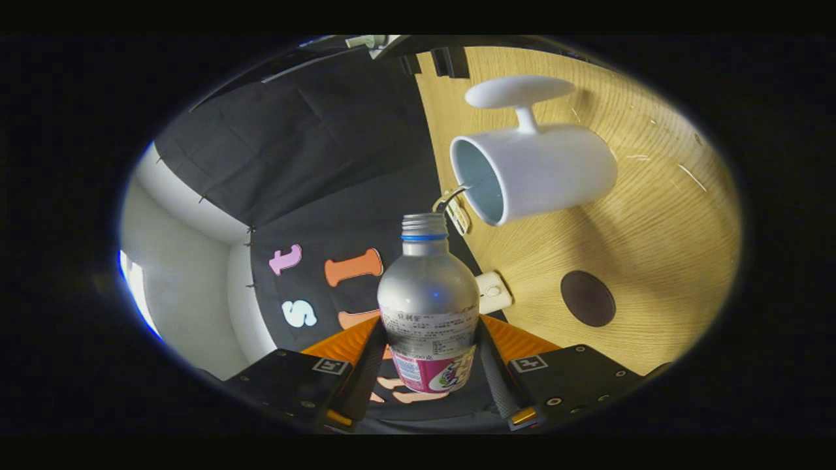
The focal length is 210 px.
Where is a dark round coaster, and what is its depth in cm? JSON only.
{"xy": [588, 297], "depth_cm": 17.6}
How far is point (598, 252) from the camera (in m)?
0.143
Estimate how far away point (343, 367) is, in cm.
7.0
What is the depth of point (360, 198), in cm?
96.6
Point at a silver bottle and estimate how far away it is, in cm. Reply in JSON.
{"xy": [428, 291], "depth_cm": 10.4}
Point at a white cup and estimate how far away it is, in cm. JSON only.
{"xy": [544, 168], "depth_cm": 8.9}
